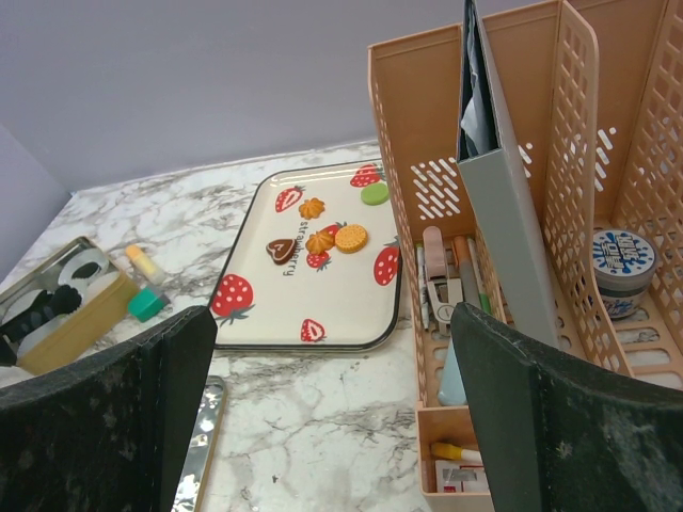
Comparing the surface at (515,308) with the surface at (492,192), the object at greater depth is the surface at (515,308).
The camera is separated from the surface at (360,136) by 780 millimetres.
Straight-line distance, the surface at (72,235) to the surface at (492,192): 890 millimetres.
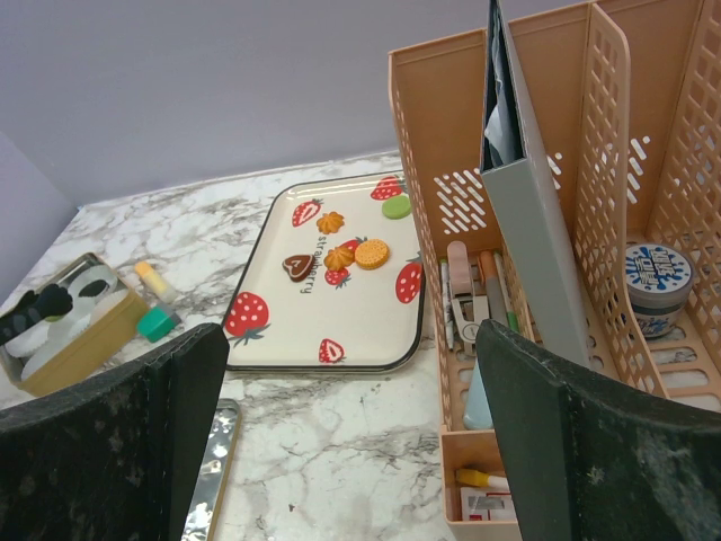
Comparing the surface at (318,381) with the surface at (131,178), the object at greater depth is the surface at (131,178).
The camera is separated from the surface at (474,228) by 512 millimetres.
Straight-line distance, the surface at (131,178) to the surface at (474,228): 752 millimetres.
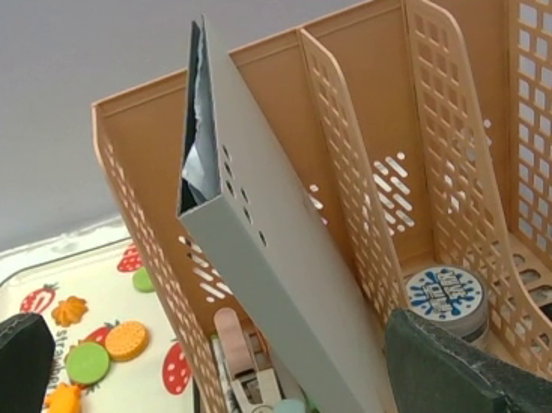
Comparing the surface at (542,116) with the surface at (233,182), the object at greater depth is the surface at (542,116).
The camera is separated from the surface at (297,325) by 271 millimetres.
Straight-line distance, the surface at (465,35) to the surface at (297,325): 310 millimetres.
